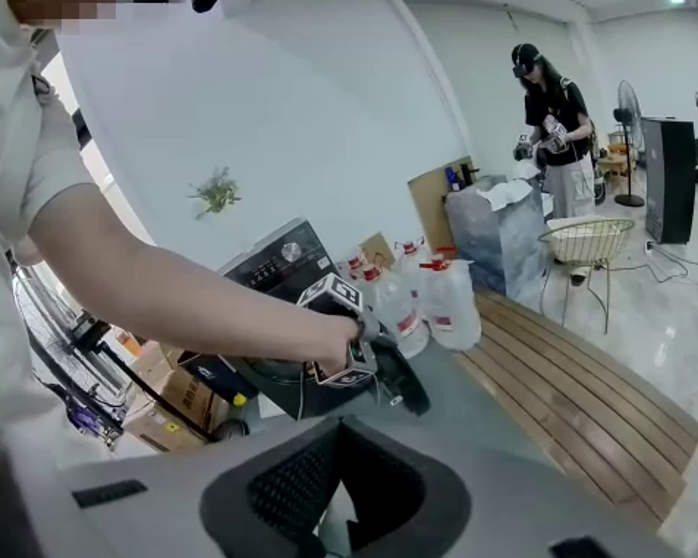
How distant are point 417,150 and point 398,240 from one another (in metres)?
0.679

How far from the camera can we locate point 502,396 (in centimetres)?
78.0

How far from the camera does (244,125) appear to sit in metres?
1.192

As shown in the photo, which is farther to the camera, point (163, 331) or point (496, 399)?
point (496, 399)

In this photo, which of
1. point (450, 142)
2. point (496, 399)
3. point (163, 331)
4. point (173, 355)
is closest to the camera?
point (163, 331)

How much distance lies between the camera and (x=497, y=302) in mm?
1396

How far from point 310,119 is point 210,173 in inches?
27.68

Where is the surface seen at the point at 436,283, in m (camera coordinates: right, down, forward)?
(0.410, 0.014, 1.018)

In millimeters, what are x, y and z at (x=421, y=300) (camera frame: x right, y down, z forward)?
(372, 107, 1109)

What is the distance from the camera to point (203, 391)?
142.7cm

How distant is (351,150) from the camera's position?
4.583ft

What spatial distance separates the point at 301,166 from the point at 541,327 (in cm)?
174.4

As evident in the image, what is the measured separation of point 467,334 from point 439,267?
392 millimetres

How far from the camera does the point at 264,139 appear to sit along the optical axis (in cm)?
124.9

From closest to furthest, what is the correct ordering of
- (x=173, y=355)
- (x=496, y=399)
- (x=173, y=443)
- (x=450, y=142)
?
1. (x=496, y=399)
2. (x=173, y=443)
3. (x=173, y=355)
4. (x=450, y=142)

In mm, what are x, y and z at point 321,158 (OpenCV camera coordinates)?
(-166, -774, 1365)

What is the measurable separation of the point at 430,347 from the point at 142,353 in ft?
6.739

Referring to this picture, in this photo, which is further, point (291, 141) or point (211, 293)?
point (291, 141)

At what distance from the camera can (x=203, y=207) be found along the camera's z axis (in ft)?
4.110

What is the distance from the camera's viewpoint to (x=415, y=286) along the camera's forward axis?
1114mm

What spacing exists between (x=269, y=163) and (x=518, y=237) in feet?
5.407

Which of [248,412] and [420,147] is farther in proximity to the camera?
[420,147]

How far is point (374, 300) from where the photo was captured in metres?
0.957
